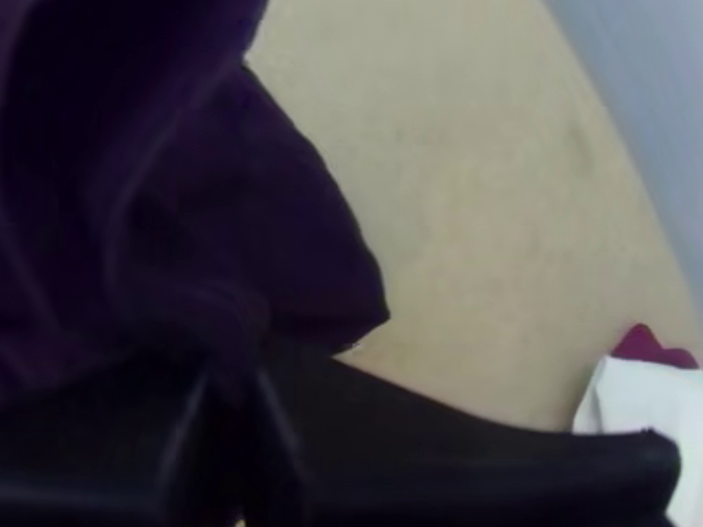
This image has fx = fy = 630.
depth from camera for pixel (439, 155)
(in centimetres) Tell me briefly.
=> Along the camera's viewing axis, pixel (439, 155) is 29.9 cm out.
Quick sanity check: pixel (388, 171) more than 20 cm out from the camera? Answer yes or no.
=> yes
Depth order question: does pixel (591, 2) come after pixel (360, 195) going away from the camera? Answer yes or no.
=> yes
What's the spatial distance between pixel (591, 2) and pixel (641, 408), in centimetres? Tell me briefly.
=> A string stretched from pixel (591, 2) to pixel (641, 408) would measure 31.6 cm.
